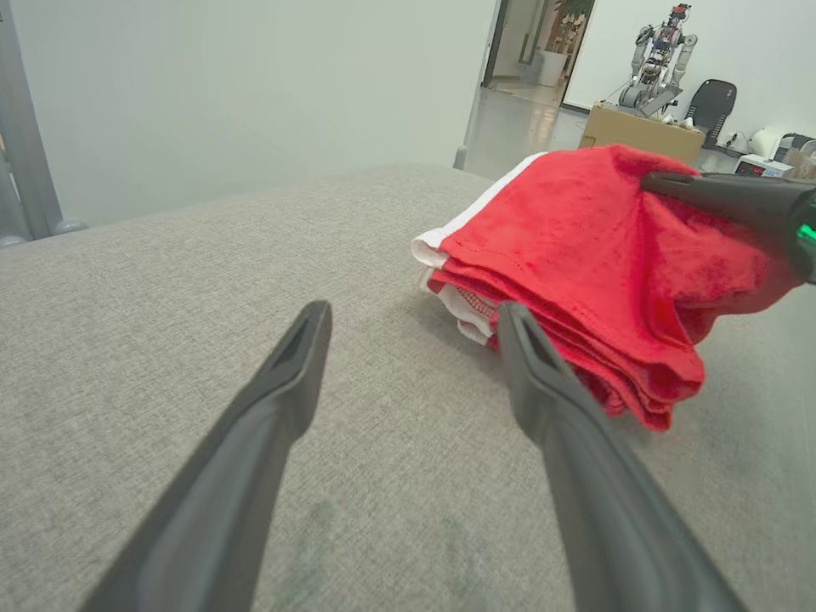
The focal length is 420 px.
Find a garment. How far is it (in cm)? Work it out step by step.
Pixel: (626, 266)
Edge pixels: (499, 180), (702, 363)
Size in the image = √((702 - 499)² + (363 - 180)²) = 273 px
Real size ≈ 14.2 cm
Depth = focal length · real size / size in the image = 420 · 14.2 / 273 = 21.8 cm
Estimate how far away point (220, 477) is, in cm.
6.2
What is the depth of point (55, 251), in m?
0.263
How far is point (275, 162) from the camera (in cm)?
73.9
